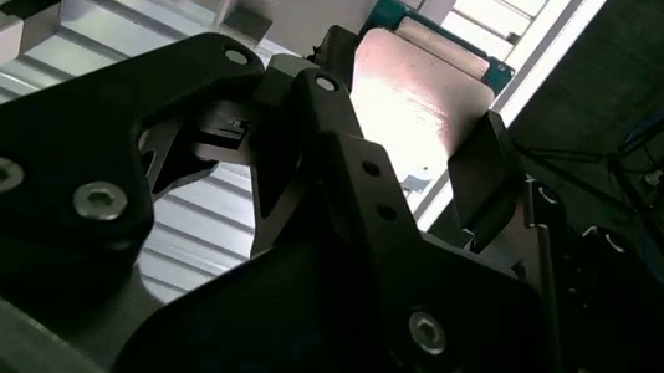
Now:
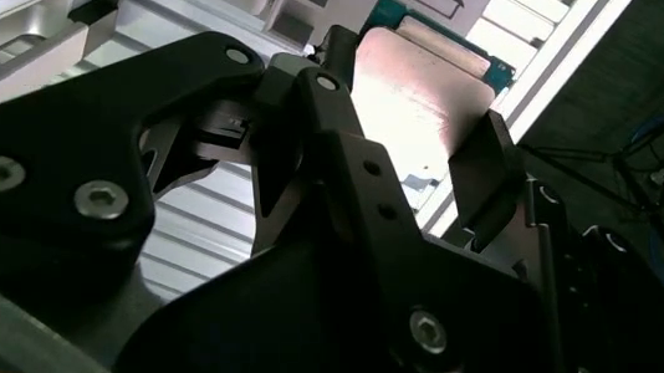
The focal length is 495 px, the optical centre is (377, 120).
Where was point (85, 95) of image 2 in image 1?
on the gripper
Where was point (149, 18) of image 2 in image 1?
[100, 12]
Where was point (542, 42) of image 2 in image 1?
[519, 38]
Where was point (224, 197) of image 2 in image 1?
[187, 202]
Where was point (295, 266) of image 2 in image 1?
on the gripper
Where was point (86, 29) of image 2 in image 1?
[21, 23]
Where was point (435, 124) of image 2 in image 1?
moved
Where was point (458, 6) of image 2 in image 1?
out of view
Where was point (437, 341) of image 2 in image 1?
on the gripper
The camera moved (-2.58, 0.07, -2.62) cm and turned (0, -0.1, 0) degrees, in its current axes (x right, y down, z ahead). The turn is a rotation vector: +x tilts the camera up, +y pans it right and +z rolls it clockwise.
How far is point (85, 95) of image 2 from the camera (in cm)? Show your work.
Match in image 1: it moves with the camera, so can't triangulate
Estimated depth ~ 7.8 cm
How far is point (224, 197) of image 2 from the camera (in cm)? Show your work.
Match in image 1: (187, 202)
Lens distortion: small
With the camera's turn undone = (187, 202) rotated by (0, 0.1, 0) degrees = (188, 202)
Parallax in x = 188 - 224 = -36 px
Pixels from centre = 188 - 377 = -189 px
Depth = (focal length * move right - pixels from centre * move ahead) / parallax = (495 * (-2.58) - (-189) * (-2.62)) / (-36) = (-1277.1 - 495.18) / (-36) = -1772.28 / (-36) = 49.2 cm
